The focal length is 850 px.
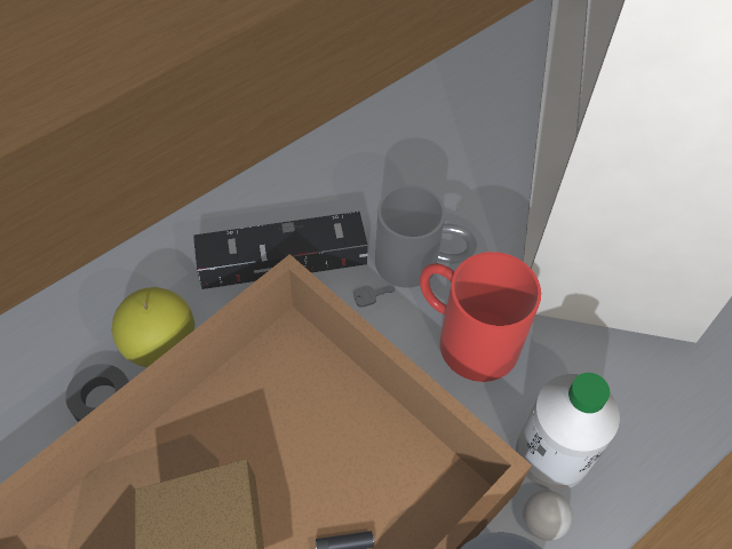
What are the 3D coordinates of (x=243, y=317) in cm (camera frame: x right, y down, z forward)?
(-11.7, 4.1, 80.4)

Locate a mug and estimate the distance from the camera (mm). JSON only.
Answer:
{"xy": [413, 220], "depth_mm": 896}

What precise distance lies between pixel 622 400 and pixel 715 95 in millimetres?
343

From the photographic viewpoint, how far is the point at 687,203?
690 mm

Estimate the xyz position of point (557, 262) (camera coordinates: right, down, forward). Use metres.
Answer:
(0.180, -0.011, 0.794)

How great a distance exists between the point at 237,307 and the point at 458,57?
48.2cm

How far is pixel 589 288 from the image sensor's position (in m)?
0.820

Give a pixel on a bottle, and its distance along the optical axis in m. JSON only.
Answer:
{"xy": [567, 429], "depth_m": 0.689}

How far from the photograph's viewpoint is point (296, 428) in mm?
802

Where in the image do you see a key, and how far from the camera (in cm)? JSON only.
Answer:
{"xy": [370, 294], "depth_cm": 88.2}

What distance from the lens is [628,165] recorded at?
666 millimetres

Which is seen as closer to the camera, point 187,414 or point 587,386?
point 587,386

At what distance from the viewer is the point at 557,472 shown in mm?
741

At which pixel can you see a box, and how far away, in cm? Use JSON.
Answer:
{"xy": [275, 243], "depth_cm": 87.3}

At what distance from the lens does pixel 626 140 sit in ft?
2.113

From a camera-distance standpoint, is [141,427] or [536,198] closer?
[141,427]

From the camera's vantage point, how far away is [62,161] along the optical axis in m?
2.095

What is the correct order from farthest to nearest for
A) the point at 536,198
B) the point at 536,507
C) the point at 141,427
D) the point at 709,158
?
the point at 536,198 → the point at 141,427 → the point at 536,507 → the point at 709,158

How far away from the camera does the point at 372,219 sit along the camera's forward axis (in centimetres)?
93.8

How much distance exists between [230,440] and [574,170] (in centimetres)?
39.7

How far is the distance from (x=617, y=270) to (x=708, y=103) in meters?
0.221
